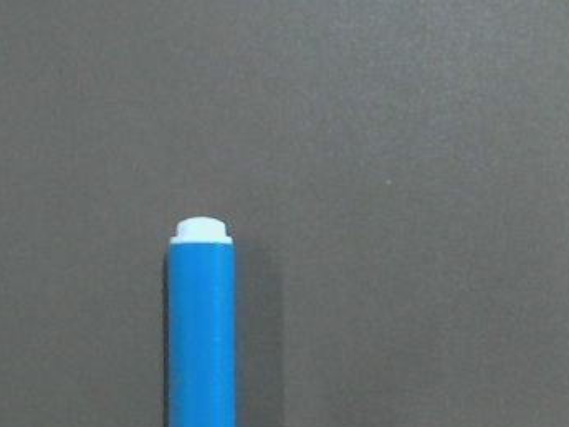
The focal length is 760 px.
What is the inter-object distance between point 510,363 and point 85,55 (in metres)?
0.13

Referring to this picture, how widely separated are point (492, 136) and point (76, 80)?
107mm

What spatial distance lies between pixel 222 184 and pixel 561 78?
3.56 inches

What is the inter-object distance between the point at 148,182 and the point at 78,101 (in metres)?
0.03

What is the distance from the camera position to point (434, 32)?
0.20 metres

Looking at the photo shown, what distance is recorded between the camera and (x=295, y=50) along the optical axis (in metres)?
0.20

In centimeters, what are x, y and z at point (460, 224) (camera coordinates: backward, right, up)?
(-19.6, 4.4, -0.3)

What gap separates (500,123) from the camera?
0.20 m

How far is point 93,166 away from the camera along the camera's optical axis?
0.19 meters

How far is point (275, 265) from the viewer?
0.629 feet

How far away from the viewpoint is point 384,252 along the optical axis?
19.4cm

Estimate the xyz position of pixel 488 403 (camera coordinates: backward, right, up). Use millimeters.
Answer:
(-192, 49, -46)

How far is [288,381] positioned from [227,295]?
0.03 meters

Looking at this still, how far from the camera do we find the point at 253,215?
19.3 cm

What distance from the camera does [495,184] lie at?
0.20 meters

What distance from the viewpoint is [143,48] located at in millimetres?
196

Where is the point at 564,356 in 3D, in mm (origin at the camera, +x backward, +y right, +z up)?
(-194, 68, -35)

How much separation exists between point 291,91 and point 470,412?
9.0cm
